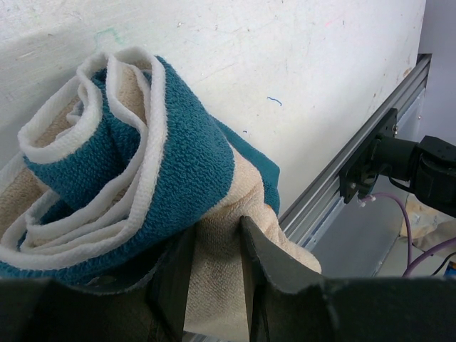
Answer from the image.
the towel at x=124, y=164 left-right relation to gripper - Left.
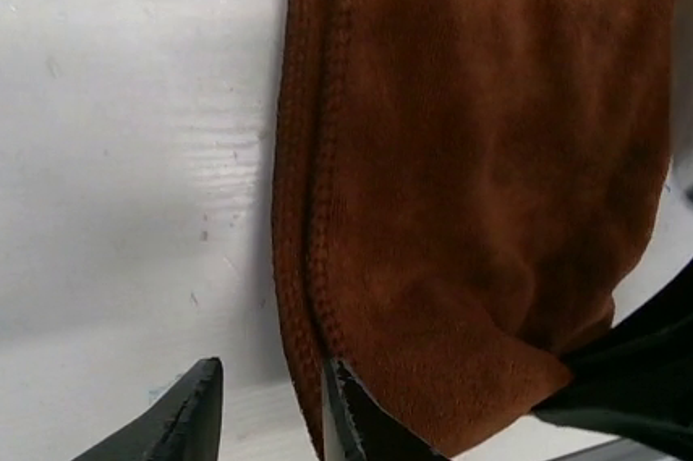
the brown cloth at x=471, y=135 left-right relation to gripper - Right.
